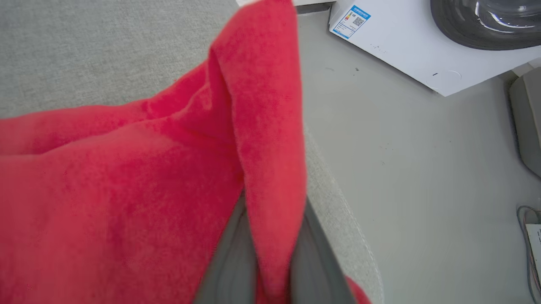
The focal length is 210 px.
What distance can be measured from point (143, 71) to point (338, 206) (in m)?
0.189

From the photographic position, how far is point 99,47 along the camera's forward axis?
0.434 feet

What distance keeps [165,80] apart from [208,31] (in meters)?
0.064

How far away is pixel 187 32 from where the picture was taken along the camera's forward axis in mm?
164

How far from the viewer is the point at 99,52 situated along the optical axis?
131mm

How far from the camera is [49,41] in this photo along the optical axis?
0.397 ft

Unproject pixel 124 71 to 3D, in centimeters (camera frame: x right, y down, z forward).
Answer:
(-9.5, -5.1, 13.4)

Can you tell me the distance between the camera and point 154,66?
0.470 ft

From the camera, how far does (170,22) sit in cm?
16.0

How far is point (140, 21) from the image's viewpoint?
0.491 feet

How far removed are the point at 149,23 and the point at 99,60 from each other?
48mm

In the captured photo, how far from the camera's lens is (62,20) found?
0.128 metres

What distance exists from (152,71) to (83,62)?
4.0 cm

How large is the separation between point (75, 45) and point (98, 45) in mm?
12

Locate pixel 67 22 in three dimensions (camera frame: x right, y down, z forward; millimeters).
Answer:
(-133, -83, 129)

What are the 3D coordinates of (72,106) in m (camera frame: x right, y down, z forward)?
(-0.114, -0.025, 0.116)

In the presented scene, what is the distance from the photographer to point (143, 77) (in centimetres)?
13.8
